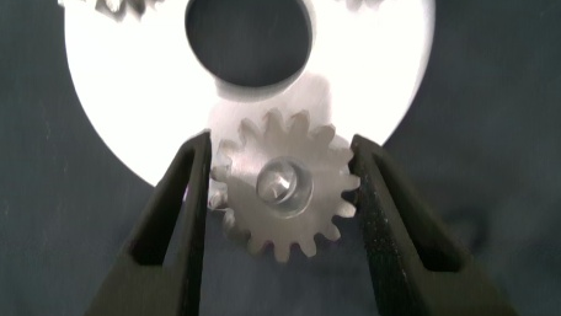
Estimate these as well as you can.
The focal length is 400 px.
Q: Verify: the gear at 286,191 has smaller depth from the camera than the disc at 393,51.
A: Yes.
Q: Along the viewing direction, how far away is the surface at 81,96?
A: 144 millimetres.
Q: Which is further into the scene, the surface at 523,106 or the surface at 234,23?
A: The surface at 523,106.
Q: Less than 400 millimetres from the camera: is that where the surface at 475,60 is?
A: Yes.
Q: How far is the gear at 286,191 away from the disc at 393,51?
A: 79 millimetres.
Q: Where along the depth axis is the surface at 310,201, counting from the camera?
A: 112 millimetres.
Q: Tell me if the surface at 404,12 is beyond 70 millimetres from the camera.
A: Yes.
